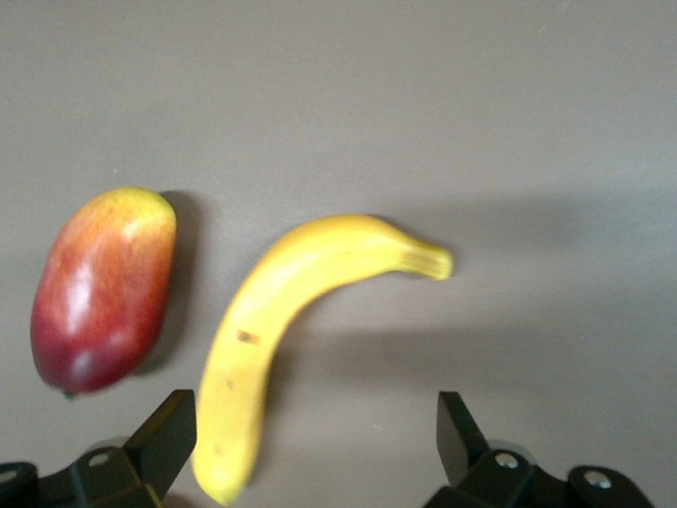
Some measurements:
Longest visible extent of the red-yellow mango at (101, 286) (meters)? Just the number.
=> 0.111
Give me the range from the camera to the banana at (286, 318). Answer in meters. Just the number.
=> 0.212
